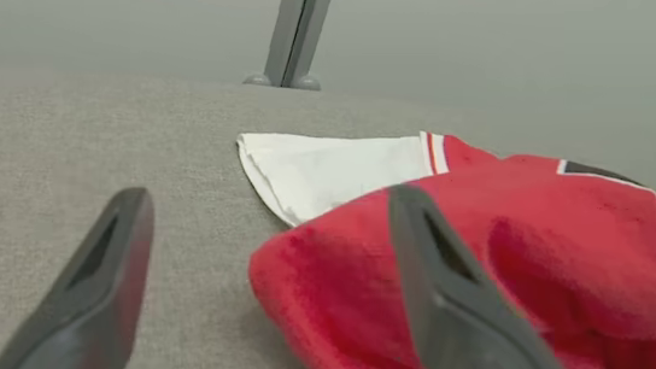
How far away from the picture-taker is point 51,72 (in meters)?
0.362

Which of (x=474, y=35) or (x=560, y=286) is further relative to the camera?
(x=474, y=35)

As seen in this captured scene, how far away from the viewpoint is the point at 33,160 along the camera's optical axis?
277mm

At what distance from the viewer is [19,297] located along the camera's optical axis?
0.213 metres

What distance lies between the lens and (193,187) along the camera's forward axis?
0.294 meters

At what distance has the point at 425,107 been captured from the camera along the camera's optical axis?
47.7cm

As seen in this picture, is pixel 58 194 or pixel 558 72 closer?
pixel 58 194

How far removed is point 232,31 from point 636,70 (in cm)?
64.1

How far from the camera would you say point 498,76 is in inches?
33.86

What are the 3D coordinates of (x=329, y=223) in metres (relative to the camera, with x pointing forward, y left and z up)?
(0.203, 0.000, -0.013)

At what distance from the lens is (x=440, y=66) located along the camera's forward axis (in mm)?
820

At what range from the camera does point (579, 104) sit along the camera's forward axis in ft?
3.092

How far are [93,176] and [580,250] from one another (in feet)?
0.691

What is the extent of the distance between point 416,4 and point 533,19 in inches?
7.18

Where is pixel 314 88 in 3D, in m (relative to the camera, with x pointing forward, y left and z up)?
(0.760, 0.018, 0.122)

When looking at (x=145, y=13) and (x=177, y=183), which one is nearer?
(x=177, y=183)

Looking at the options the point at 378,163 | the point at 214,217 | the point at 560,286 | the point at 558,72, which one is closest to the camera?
the point at 560,286

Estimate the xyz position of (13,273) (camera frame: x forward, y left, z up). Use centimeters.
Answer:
(22.1, 11.9, -3.4)

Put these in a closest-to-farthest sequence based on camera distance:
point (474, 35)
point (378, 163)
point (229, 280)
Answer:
point (229, 280) < point (378, 163) < point (474, 35)

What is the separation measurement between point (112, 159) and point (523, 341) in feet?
0.854

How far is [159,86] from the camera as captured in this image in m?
0.385

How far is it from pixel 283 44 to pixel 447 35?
0.228 metres

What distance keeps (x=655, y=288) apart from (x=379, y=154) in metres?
0.180
